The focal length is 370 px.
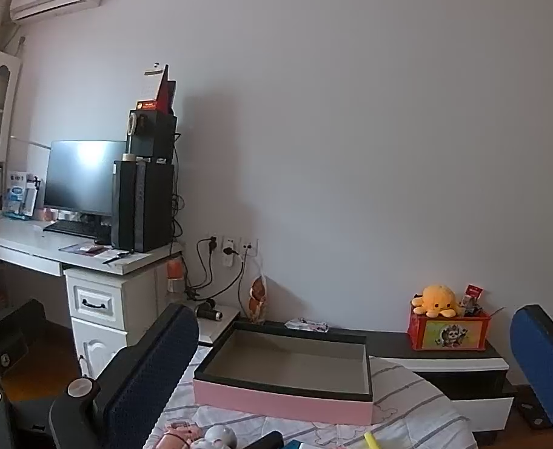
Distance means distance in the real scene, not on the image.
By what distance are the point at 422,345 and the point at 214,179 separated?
118.1 cm

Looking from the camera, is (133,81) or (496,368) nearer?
(496,368)

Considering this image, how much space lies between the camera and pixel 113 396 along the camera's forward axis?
7.6cm

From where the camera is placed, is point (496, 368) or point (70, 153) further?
point (70, 153)

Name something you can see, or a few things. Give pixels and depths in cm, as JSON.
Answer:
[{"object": "desk", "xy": [55, 250], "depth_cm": 134.7}, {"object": "low cabinet", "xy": [455, 362], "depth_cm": 129.5}, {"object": "orange plush", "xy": [436, 301], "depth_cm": 140.3}, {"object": "monitor", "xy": [83, 177], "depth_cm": 169.1}, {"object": "white figurine", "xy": [216, 440], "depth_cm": 39.8}, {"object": "pink gift box", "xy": [278, 402], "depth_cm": 52.3}]

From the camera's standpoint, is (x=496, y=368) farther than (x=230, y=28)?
No

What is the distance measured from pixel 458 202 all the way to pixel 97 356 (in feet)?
5.561

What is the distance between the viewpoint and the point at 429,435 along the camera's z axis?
0.455 m

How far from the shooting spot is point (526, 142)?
1.451 metres

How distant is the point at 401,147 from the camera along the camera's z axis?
5.142ft

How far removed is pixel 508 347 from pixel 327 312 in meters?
0.941

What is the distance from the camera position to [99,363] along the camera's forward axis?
133.8 cm

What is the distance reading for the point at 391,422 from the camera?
504mm

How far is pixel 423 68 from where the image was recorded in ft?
4.982

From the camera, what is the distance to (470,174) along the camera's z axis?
1.517 metres

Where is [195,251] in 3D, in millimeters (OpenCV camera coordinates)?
(-390, 131, 1764)

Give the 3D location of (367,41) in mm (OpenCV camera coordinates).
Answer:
(396, -853, 1557)

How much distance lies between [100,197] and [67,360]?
0.939 metres
